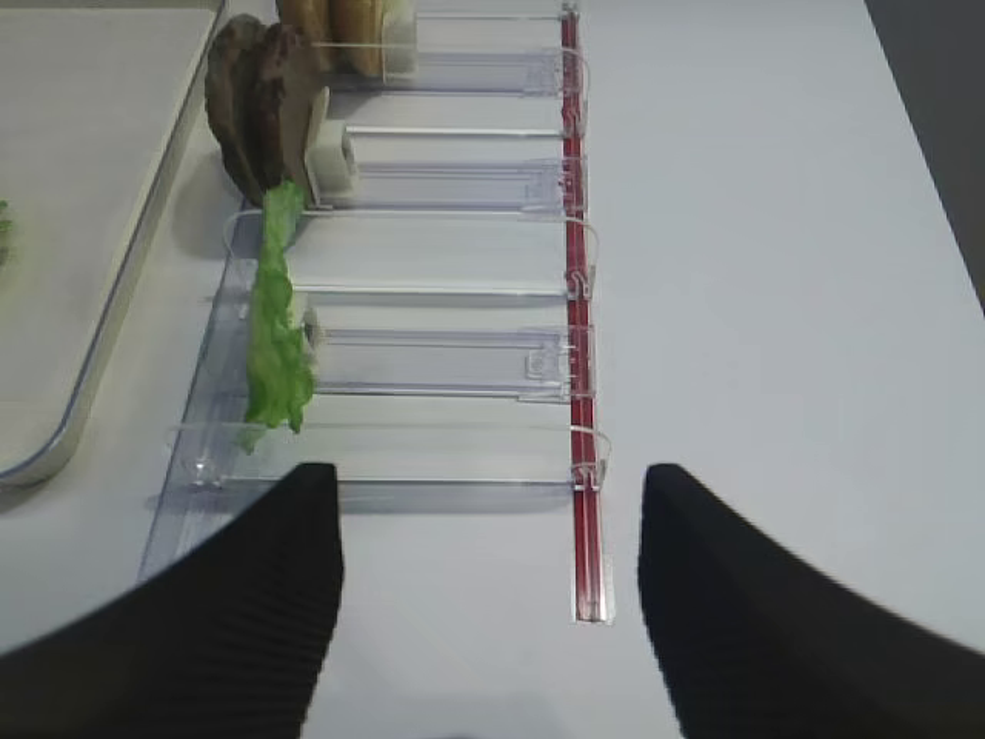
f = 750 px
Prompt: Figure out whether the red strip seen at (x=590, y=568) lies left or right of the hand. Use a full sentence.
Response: To grasp the red strip seen at (x=590, y=568), the jaws have to slide right.

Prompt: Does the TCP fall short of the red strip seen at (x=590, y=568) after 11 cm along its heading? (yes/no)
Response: yes

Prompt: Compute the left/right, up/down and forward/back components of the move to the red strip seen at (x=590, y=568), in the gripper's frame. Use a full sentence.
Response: The TCP reaches the red strip seen at (x=590, y=568) after a tool-frame translation of 4.0 cm right, 13.1 cm down and 15.0 cm forward.

